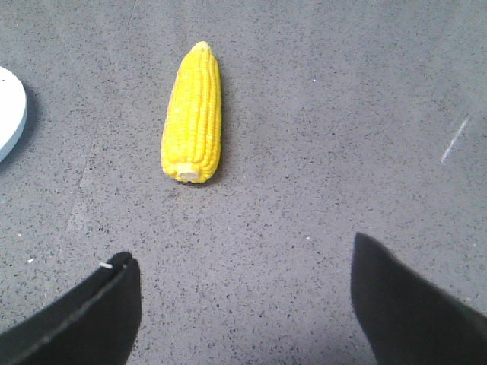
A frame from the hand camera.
- How should I move, left or right, to get my gripper in line with the corn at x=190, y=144? Format: JSON
- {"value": "left"}
- Checking: how far is the corn from my camera right now, in metres? Format: JSON
- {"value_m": 0.312}
